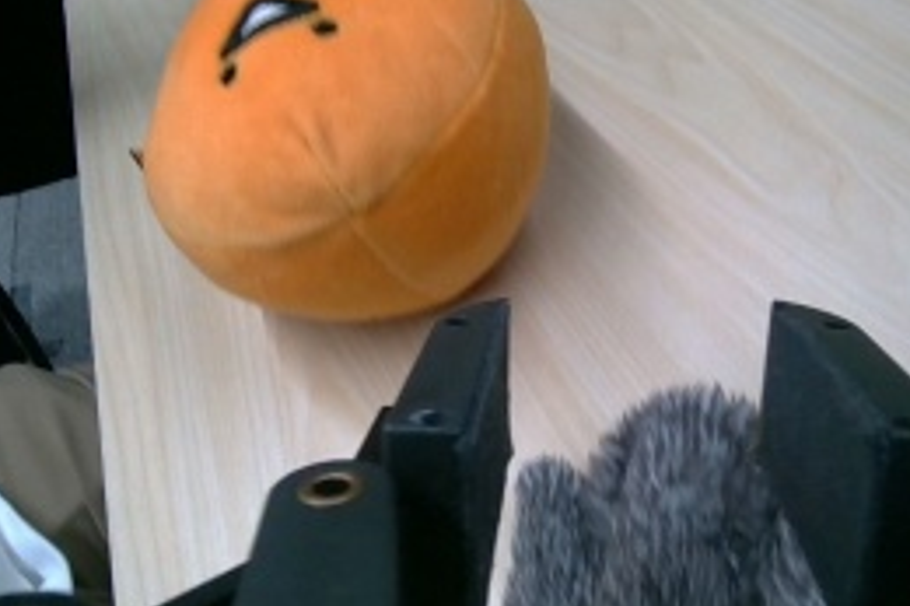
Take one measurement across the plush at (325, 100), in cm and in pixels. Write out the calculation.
Actual size ≈ 10.4 cm
Endpoints: (172, 52), (539, 169)
Size in the image = √((539 − 172)² + (169 − 52)²) = 385 px
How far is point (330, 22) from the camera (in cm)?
18.9
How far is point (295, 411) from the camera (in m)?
0.23
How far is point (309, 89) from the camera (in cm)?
18.2
